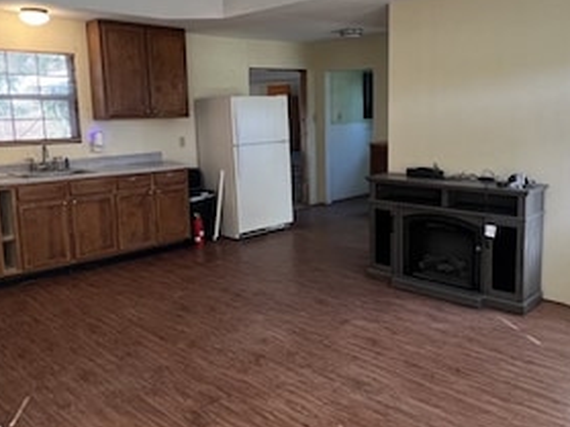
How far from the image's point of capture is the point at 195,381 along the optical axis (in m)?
3.16

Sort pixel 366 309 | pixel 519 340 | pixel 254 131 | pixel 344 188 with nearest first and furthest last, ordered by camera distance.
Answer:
pixel 519 340, pixel 366 309, pixel 254 131, pixel 344 188

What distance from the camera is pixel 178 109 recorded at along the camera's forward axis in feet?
20.3

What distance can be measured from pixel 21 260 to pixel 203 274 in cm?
157

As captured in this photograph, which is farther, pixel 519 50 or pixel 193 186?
pixel 193 186

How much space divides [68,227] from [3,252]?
0.55m

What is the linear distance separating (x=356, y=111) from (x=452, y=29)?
13.4 ft

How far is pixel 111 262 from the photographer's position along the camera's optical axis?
18.4 feet

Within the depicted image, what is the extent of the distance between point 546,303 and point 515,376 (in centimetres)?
124

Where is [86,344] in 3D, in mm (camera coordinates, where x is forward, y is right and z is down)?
(3731, -1278, 841)

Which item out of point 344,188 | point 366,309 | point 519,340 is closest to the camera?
point 519,340

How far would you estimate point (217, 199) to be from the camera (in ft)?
21.1

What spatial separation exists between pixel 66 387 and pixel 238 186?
3353 mm

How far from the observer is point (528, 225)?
3.73 metres

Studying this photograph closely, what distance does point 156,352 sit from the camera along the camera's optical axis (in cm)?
355

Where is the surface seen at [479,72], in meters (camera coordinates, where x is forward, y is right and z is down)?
(4.10, 1.56, -1.13)

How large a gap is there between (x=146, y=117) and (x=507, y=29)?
3.85 meters

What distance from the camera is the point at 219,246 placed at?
614 centimetres

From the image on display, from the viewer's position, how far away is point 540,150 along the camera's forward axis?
3.86 meters

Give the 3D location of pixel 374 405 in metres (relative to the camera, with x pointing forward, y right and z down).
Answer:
(2.79, 0.47, 0.97)

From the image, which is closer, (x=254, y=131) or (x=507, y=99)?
(x=507, y=99)

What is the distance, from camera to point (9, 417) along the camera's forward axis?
2.90 metres

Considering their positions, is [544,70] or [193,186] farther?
[193,186]
